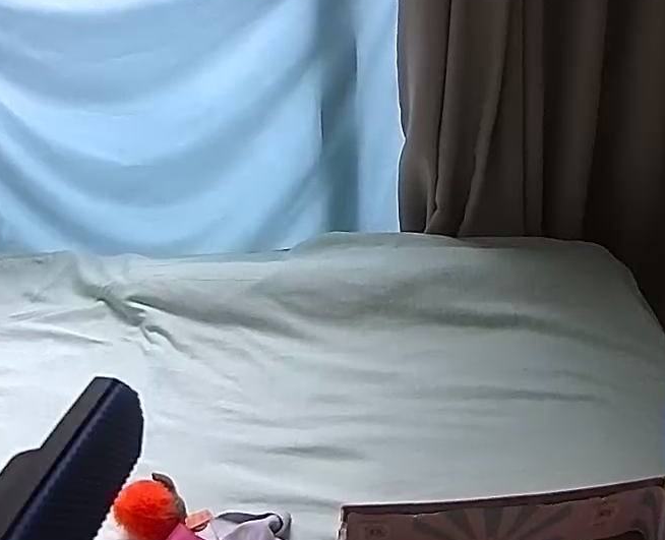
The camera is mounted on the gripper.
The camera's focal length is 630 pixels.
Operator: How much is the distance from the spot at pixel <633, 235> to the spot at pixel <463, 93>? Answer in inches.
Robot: 17.9 inches
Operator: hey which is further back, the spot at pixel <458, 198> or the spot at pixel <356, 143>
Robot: the spot at pixel <356, 143>
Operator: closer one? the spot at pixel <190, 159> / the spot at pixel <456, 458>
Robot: the spot at pixel <456, 458>
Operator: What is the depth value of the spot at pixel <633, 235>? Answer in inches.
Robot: 41.7 inches
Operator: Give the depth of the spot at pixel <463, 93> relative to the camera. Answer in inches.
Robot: 34.5 inches
